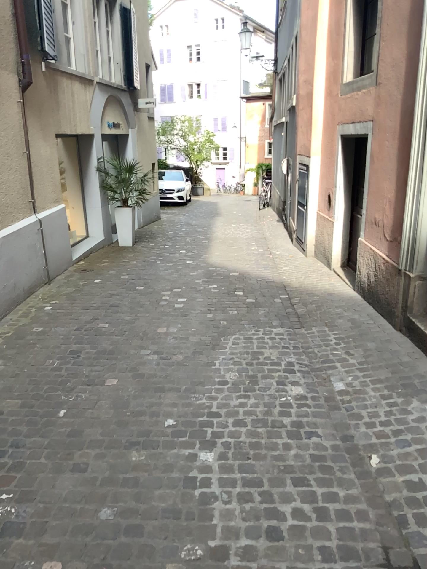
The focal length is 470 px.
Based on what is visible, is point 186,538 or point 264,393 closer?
point 186,538

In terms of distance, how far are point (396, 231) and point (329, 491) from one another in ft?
7.83

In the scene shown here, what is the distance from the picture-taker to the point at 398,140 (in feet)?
12.6

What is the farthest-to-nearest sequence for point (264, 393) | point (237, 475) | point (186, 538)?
point (264, 393) > point (237, 475) > point (186, 538)

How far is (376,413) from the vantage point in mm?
2826

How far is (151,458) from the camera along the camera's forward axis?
8.07 feet

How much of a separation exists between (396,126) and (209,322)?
2.33m

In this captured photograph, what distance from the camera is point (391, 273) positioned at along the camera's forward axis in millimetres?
3953

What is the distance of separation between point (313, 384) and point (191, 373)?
34.2 inches

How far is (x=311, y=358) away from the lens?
3650mm

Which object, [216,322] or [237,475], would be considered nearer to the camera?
[237,475]

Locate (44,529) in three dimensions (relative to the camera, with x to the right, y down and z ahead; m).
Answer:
(-0.71, 1.06, 1.99)

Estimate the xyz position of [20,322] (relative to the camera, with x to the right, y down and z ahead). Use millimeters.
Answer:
(-1794, 411, 4395)

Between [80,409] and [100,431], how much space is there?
0.30 m

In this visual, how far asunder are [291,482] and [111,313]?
2849 millimetres

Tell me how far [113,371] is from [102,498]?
52.4 inches

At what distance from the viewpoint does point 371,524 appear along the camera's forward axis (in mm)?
2008

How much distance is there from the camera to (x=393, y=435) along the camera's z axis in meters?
2.61

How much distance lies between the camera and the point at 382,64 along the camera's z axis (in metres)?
3.89

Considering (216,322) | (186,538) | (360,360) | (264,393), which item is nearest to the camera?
(186,538)

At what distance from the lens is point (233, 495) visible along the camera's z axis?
2.19m

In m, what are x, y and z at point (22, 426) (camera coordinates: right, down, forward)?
(-1.10, 0.86, 2.73)
